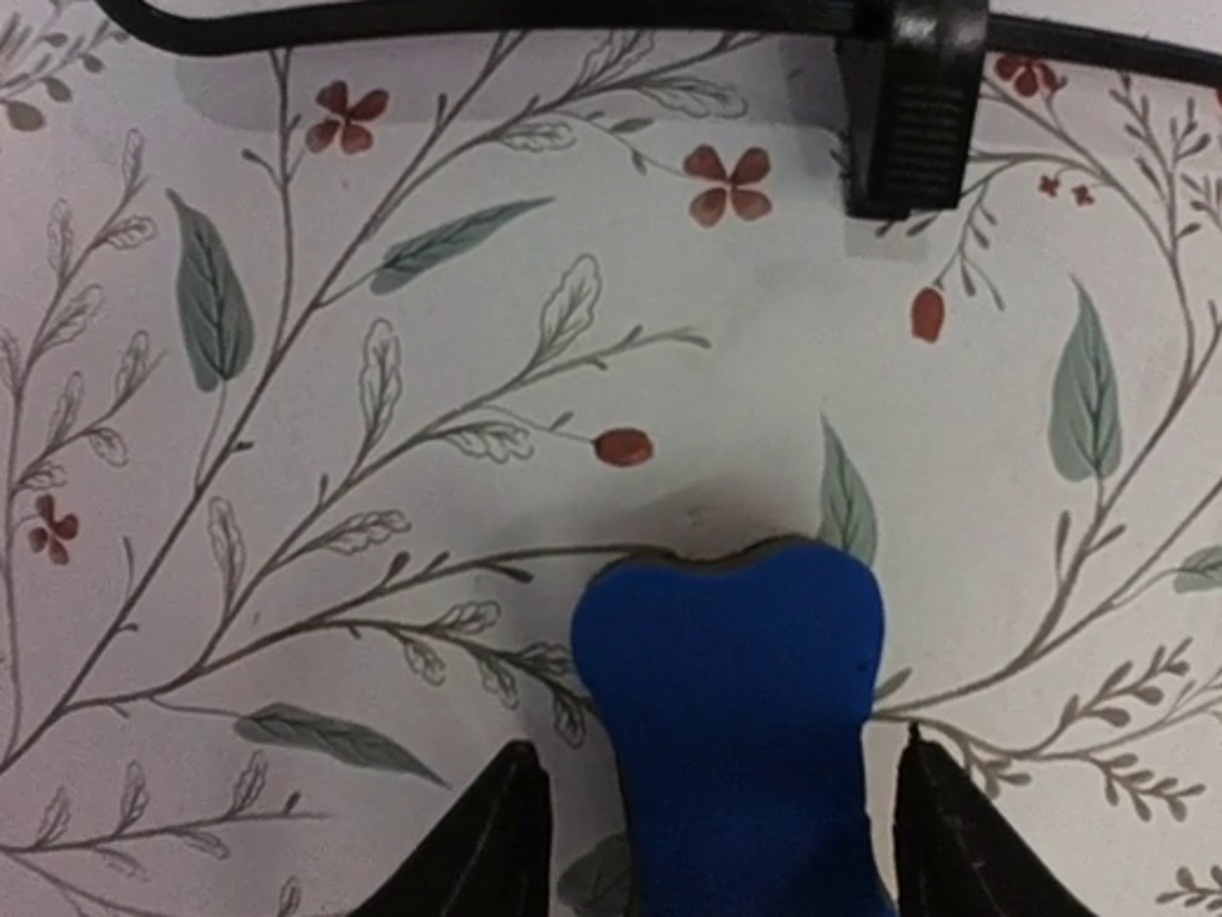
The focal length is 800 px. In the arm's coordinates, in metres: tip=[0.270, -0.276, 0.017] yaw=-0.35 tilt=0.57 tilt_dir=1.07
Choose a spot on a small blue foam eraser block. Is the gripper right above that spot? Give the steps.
Small blue foam eraser block: pixel (724, 675)
Where the gripper would land: (724, 778)
Error right in the image: about 0.000 m
Error up in the image: about 0.015 m
Image right, in the arm's axes = (cos(yaw), sin(yaw)) = (cos(-0.35), sin(-0.35)) = (0.939, -0.343)
Image up, in the arm's axes = (-sin(yaw), cos(yaw)) = (0.343, 0.939)
Move = error right * image right + error up * image up = 0.000 * (0.939, -0.343) + 0.015 * (0.343, 0.939) = (0.005, 0.014) m
New position = tip + move = (0.270, -0.276) + (0.005, 0.014) = (0.275, -0.262) m
Distance to move = sqrt(0.005^2 + 0.014^2) = 0.015 m
Lined up (within 0.02 m)? 0.015 < 0.02, so yes
